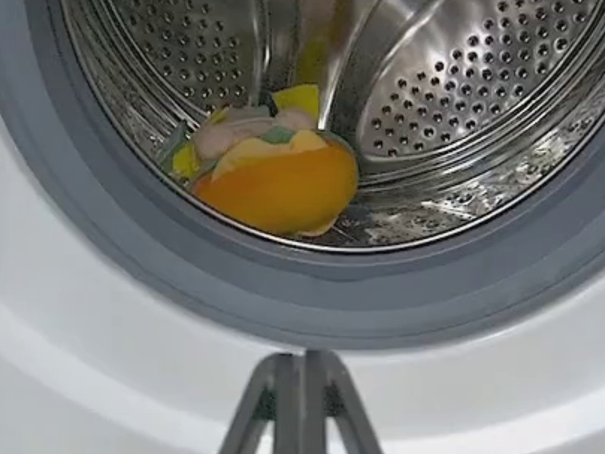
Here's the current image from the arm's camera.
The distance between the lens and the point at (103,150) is 37.9 cm.
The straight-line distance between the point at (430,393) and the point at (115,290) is 18.5 cm.
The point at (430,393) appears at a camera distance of 40.8 cm.
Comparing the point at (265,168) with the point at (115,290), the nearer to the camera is the point at (115,290).
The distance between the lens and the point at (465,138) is 70.0 cm.
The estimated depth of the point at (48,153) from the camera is 35.5 cm.
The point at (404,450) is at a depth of 41.9 cm.
